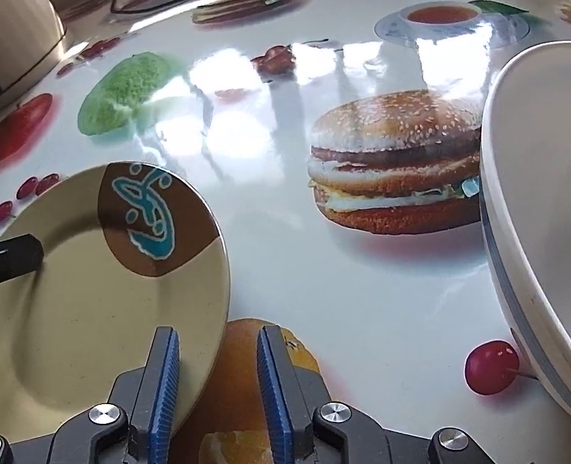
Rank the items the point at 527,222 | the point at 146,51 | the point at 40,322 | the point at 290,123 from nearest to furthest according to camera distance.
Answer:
the point at 527,222
the point at 40,322
the point at 290,123
the point at 146,51

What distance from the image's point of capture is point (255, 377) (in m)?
0.13

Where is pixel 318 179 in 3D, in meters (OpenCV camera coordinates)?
(0.015, -0.023, 0.170)

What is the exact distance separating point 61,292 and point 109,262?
0.094 ft

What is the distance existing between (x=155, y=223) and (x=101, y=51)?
249 millimetres

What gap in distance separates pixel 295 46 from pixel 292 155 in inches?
3.77

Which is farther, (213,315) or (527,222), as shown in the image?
(213,315)

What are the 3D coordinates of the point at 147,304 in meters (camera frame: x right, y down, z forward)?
(-0.053, 0.028, 0.143)

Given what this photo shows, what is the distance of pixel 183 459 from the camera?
0.388 ft

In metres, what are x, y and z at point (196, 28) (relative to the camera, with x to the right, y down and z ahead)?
(-0.065, -0.164, 0.277)

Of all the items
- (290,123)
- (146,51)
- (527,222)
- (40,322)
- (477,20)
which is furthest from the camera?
(146,51)

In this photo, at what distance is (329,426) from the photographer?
75mm

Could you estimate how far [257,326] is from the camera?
0.14 meters

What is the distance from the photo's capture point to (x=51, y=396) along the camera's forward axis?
0.13 m

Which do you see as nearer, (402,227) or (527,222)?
(527,222)

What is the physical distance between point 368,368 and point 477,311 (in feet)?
0.15

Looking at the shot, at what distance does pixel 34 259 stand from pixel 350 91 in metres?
0.18

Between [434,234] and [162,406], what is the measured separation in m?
0.11

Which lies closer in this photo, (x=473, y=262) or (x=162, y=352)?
(x=162, y=352)

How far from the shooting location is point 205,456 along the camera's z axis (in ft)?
0.39

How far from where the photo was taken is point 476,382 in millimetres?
114

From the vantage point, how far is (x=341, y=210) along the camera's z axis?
0.524 feet

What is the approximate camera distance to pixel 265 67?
0.735ft
